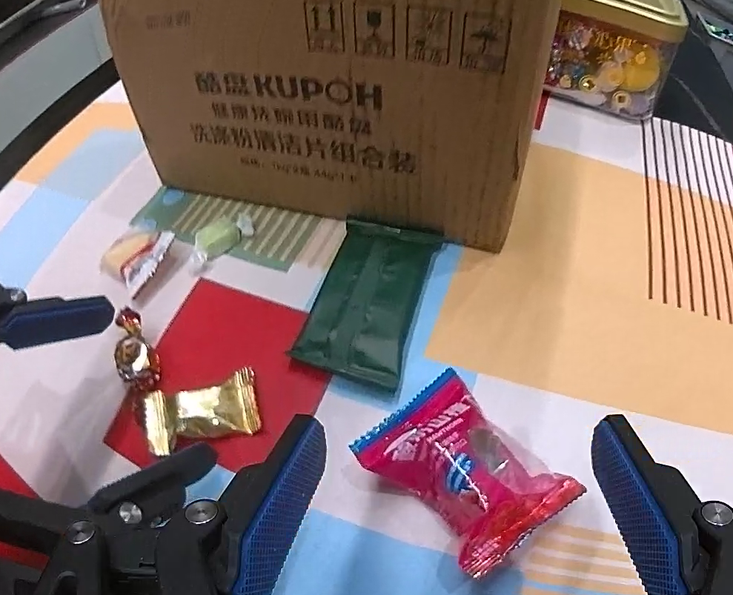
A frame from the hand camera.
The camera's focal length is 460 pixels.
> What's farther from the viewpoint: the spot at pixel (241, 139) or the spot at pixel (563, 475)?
spot at pixel (241, 139)
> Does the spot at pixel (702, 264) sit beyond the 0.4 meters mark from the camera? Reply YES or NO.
NO
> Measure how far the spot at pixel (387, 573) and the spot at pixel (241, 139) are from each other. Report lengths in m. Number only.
0.217
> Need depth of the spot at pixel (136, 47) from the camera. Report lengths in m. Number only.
0.197
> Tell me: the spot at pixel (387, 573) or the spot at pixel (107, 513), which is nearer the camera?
spot at pixel (107, 513)
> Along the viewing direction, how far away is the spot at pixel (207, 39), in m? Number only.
0.181
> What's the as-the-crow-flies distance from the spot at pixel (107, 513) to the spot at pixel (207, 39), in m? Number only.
0.194
